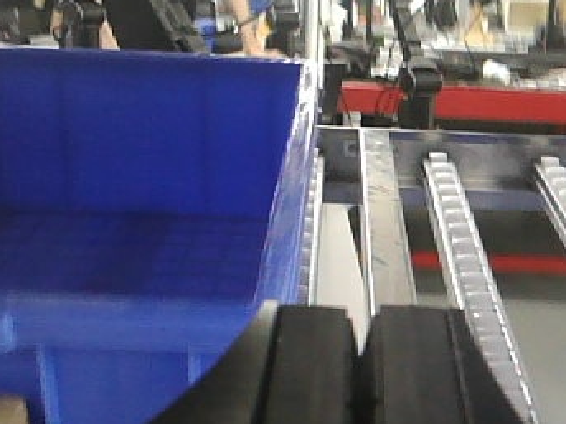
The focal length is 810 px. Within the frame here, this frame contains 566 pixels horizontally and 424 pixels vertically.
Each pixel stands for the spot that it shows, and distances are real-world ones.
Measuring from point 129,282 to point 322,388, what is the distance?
0.598 m

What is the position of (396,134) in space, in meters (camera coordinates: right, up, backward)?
(0.137, 0.094, -0.981)

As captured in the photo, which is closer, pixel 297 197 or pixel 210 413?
pixel 210 413

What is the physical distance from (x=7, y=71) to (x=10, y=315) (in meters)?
0.494

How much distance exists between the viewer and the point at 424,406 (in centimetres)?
9.4

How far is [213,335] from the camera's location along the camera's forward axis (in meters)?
0.328

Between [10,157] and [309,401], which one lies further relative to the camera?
[10,157]

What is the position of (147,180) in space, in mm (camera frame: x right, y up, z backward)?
(-131, 31, -808)

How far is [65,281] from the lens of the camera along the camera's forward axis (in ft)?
2.243

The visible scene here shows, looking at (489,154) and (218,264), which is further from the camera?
(489,154)

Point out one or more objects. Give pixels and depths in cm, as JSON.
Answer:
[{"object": "blue bin", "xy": [68, 205], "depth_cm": 82.1}]

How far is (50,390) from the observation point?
352mm

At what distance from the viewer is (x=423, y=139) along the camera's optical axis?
971 millimetres

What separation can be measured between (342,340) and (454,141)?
90.1 cm

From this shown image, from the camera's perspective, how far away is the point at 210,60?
30.20 inches

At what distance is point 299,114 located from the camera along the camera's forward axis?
59.5cm

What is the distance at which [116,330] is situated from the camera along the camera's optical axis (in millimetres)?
334

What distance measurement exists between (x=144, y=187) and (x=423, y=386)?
729 mm
